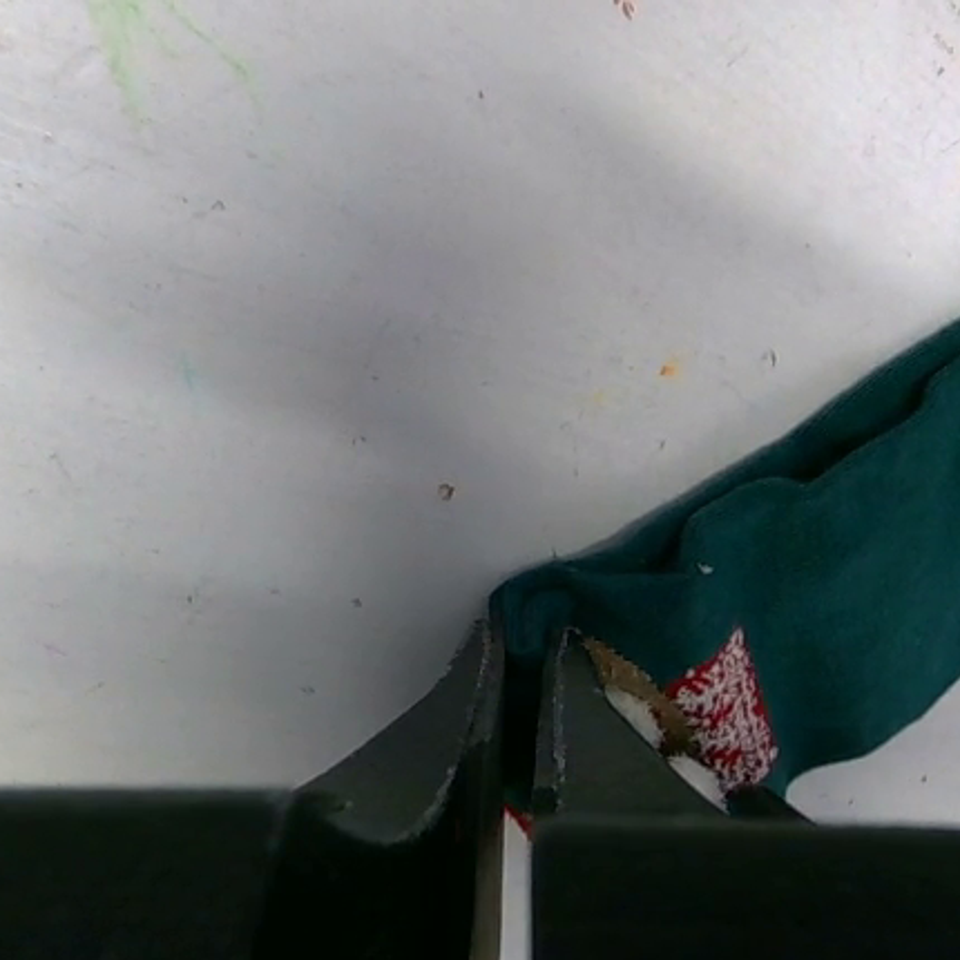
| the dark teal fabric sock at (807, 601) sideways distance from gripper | 5 centimetres to the right |
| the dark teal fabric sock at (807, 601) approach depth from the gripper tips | 2 centimetres |
